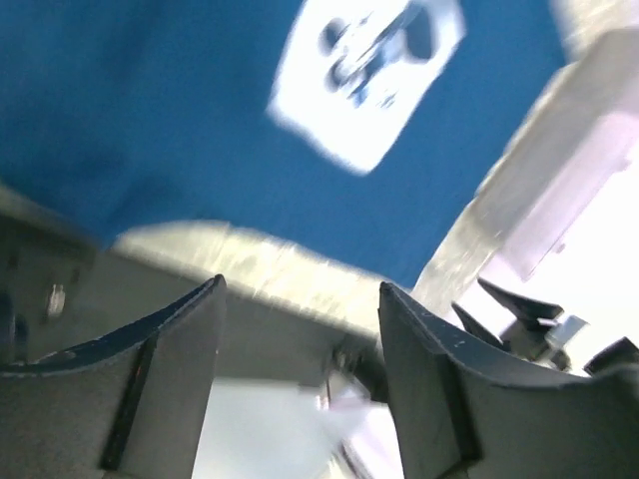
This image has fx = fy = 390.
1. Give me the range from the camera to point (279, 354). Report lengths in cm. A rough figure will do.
That's 52 centimeters.
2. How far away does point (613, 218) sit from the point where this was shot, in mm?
Estimated at 820 millimeters.
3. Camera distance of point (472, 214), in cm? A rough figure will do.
It's roughly 68 centimeters from the lens.
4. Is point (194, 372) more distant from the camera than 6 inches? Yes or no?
no
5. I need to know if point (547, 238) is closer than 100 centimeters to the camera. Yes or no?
yes
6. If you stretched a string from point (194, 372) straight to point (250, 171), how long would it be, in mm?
Approximately 239 millimeters.
